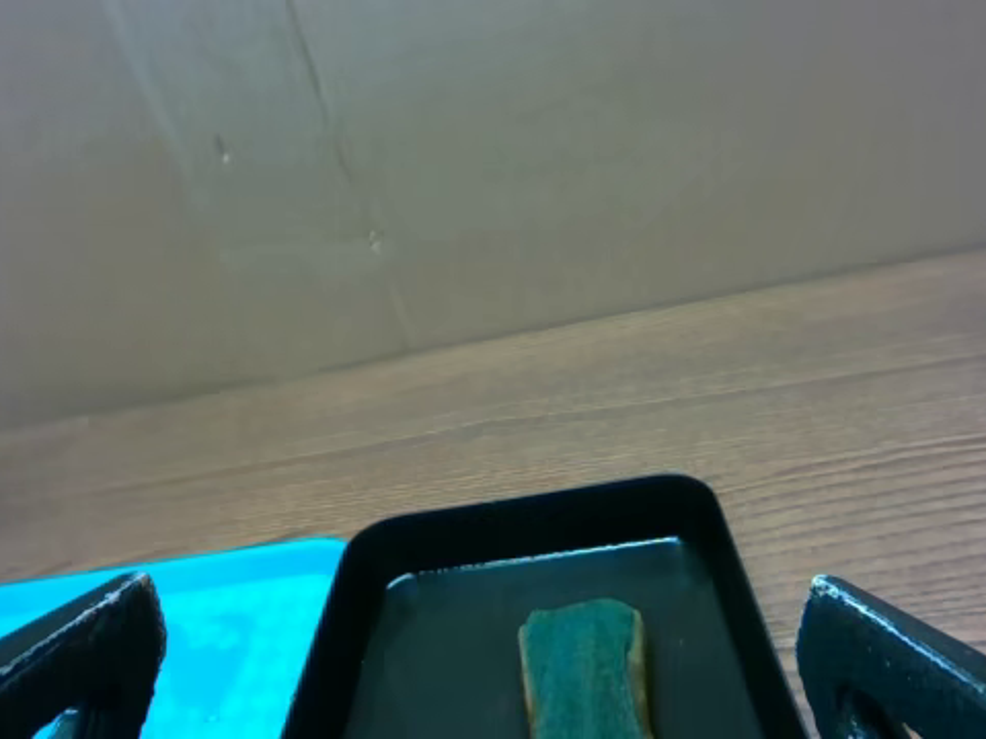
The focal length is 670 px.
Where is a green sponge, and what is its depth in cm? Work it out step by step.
Pixel: (580, 639)
Opposite edges: (524, 676), (643, 667)
Size in the image = sqrt((643 - 524)**2 + (676 - 667)**2) = 119 px
True size ~ 4.6 cm
Depth = focal length * true size / size in the image = 670 * 4.6 / 119 = 25.9 cm
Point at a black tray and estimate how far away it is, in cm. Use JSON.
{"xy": [448, 573], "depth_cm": 36.0}
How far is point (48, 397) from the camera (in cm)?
74.1
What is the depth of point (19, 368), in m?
0.72
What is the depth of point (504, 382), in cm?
55.6
